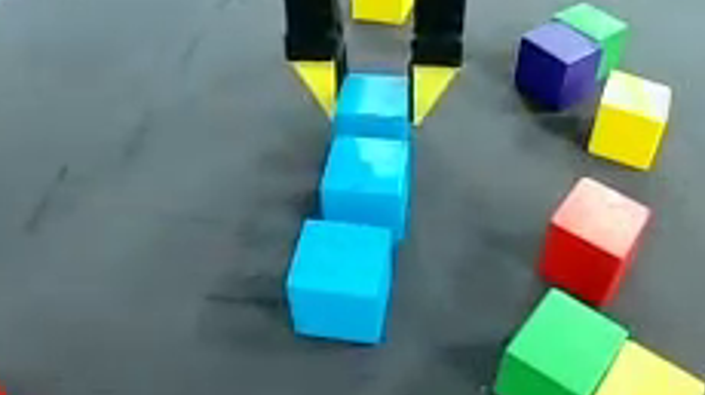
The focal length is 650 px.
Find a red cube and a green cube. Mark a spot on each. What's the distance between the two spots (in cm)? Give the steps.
Red cube: pixel (599, 225), depth ≈ 22.7 cm
Green cube: pixel (565, 347), depth ≈ 19.6 cm
Gap across the image ≈ 4.5 cm
Depth gap = 22.7 - 19.6 = 3.1 cm
Distance = √(gap across the image² + depth gap²) = √(4.5² + 3.1²) = 5.5 cm
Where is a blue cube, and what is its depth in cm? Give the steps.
Location: (341, 270)
Opposite edges: (331, 339), (348, 224)
Size in the image = √((348 - 331)² + (339 - 224)²) = 116 px
Actual size ≈ 4.0 cm
Distance = focal length × actual size / size in the image = 650 × 4.0 / 116 = 22.4 cm
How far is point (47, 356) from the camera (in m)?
0.215
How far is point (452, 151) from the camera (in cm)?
29.1
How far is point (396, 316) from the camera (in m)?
0.235
